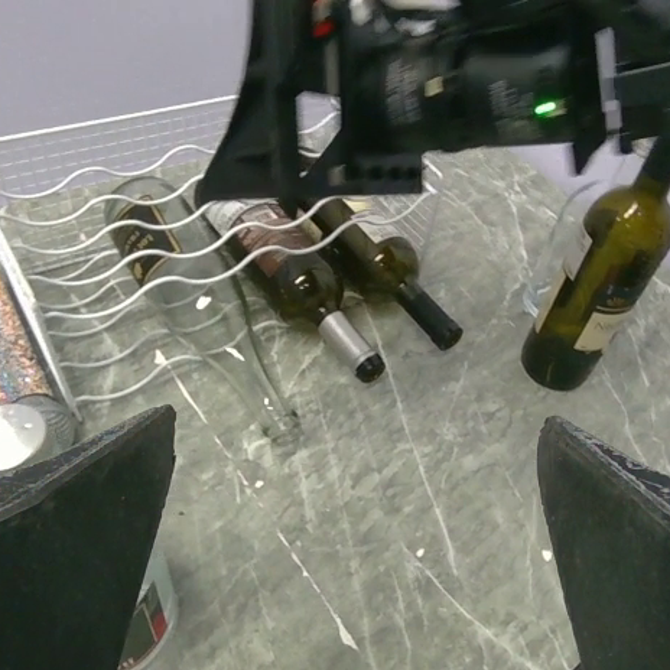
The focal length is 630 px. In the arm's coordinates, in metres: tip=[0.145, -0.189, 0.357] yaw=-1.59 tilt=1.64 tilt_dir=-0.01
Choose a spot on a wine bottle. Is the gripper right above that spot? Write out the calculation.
Wine bottle: pixel (610, 266)
Spot straight below the gripper: below the picture
Error right in the picture ≈ 0.228 m
Error up in the picture ≈ 0.313 m
Picture right, in the arm's axes = (cos(yaw), sin(yaw)) = (cos(-1.59), sin(-1.59)) = (-0.019, -1.000)
Picture up, in the arm's axes = (-sin(yaw), cos(yaw)) = (1.000, -0.019)
Move = error right * picture right + error up * picture up = 0.228 * (-0.019, -1.000) + 0.313 * (1.000, -0.019) = (0.309, -0.234) m
New position = tip + move = (0.145, -0.189) + (0.309, -0.234) = (0.454, -0.423) m
Distance to move = sqrt(0.309^2 + (-0.234)^2) = 0.388 m
Lined up (within 0.02 m)? 0.388 >= 0.02, so no
